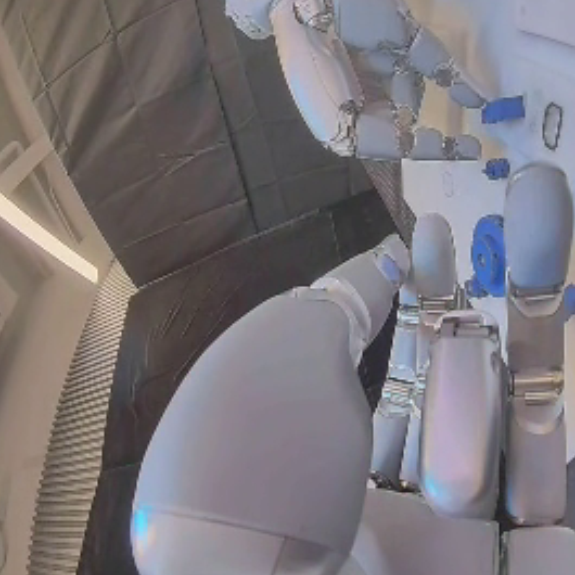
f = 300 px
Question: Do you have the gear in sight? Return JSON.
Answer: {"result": true}

